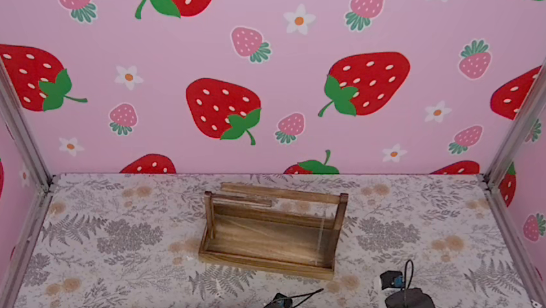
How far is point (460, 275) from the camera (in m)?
1.048
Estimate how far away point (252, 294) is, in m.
1.022
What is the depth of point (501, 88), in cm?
107.9
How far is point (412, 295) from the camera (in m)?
0.702
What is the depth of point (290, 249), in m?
1.093
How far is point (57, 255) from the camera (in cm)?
108.6
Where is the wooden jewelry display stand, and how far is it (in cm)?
(248, 225), 113.6 cm
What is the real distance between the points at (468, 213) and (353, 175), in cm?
29.6
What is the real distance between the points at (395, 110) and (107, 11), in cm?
67.9
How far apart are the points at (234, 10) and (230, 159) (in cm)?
38.7
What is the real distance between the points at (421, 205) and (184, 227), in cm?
59.5
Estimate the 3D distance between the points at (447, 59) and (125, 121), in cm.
74.9
